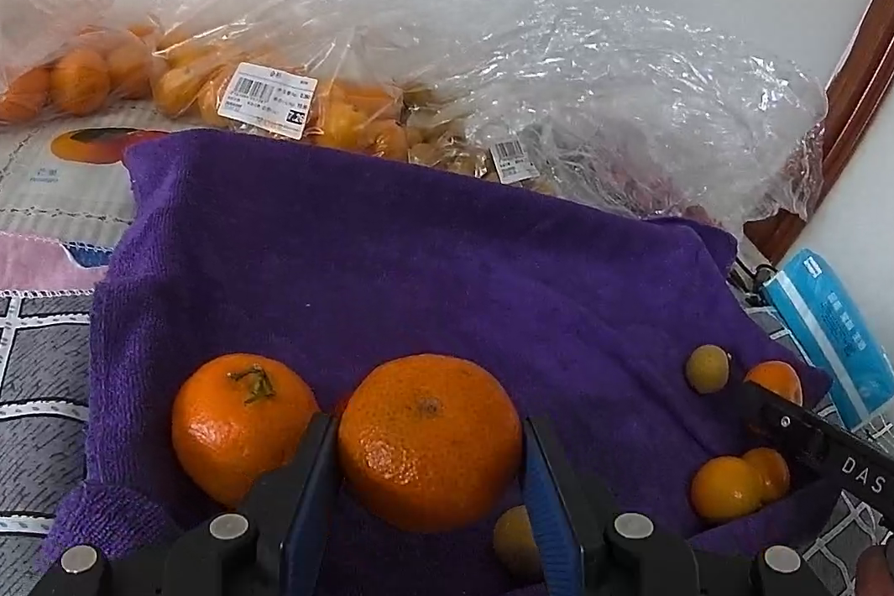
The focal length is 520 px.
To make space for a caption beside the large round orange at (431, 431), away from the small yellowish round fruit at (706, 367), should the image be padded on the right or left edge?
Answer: Left
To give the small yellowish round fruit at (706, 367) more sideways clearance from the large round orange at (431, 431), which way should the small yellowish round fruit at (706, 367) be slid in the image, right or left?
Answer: Right
